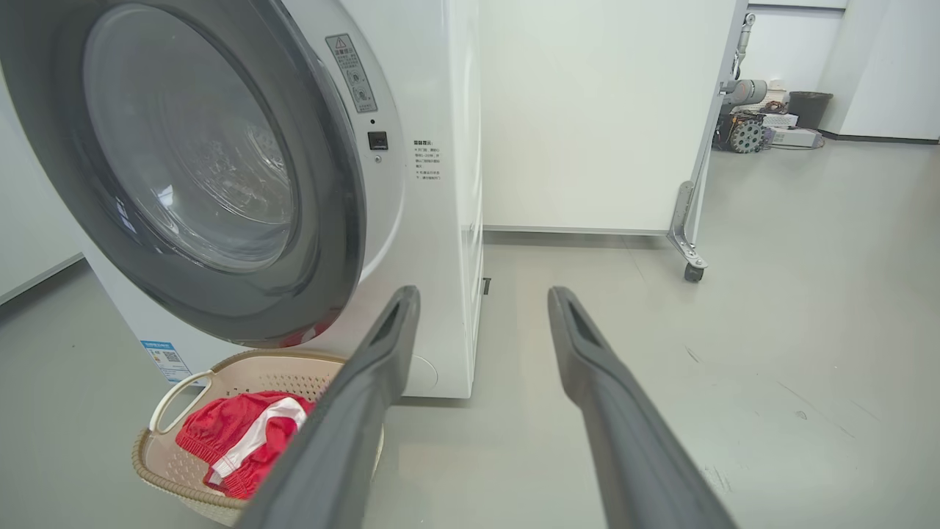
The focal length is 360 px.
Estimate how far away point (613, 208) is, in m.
1.052
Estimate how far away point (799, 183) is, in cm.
164.2
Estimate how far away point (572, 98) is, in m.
0.910
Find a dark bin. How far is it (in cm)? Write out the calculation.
Pixel: (808, 101)
Edges: (788, 107), (824, 111)
Apparent span = sqrt((824 - 788)^2 + (111 - 107)^2) = 36 px
Real span: about 26.0 cm
Distance from the camera = focal length * real span / apparent span = 360 * 26.0 / 36 = 260.0 cm
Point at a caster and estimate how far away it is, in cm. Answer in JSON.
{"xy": [693, 272], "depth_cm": 95.4}
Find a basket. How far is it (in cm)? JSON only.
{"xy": [298, 373], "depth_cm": 58.7}
